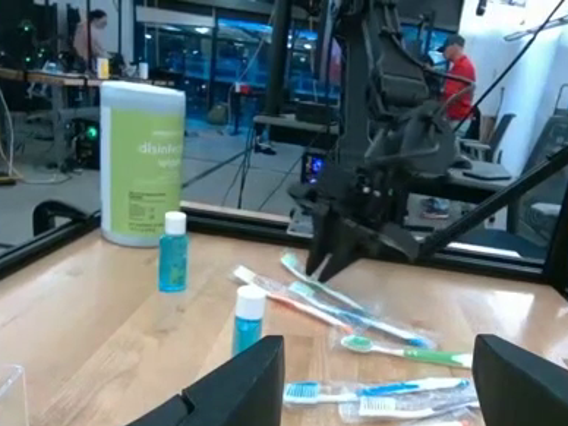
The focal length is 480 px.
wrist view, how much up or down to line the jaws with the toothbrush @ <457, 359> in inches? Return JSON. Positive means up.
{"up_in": -7.9}

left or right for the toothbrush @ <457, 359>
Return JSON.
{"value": "right"}

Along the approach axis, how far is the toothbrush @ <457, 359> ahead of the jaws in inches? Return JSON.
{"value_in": 13.1}

